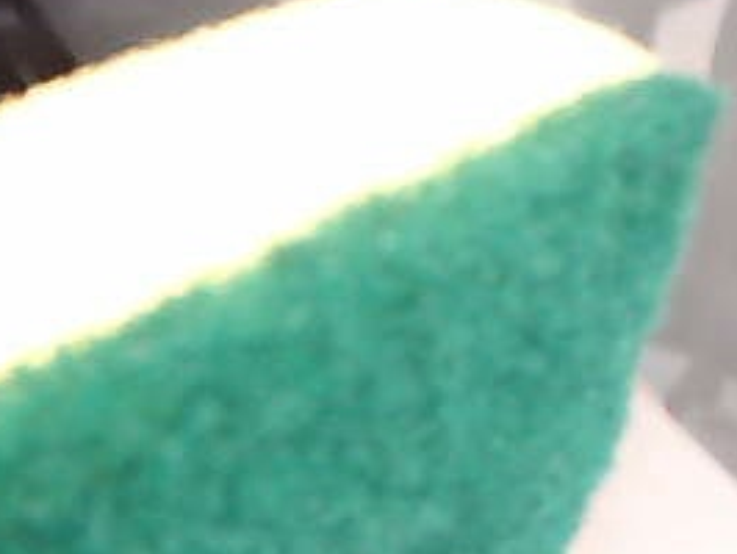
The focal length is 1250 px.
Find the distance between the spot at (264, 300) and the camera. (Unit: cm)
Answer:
7.6
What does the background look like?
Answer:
Blurry grey, with a pale area at lower right
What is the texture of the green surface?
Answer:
It looks rough and fibrous, with mottled lighter and darker patches.
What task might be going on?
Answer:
Possibly handling a sponge, but it's unclear
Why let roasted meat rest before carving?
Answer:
Resting helps the meat keep more of its juices when it is cut.
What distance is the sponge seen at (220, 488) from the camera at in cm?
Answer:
7.6
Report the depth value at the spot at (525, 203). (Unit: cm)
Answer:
8.4
